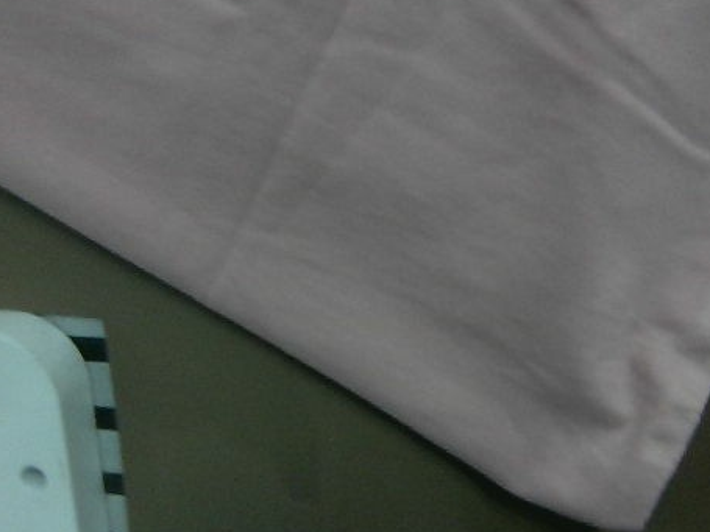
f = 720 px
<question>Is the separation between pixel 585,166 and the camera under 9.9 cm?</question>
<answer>No.</answer>
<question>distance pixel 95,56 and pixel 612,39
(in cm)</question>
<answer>Around 11.8 cm.</answer>
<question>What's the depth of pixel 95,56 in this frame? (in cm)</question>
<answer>Around 17.1 cm.</answer>
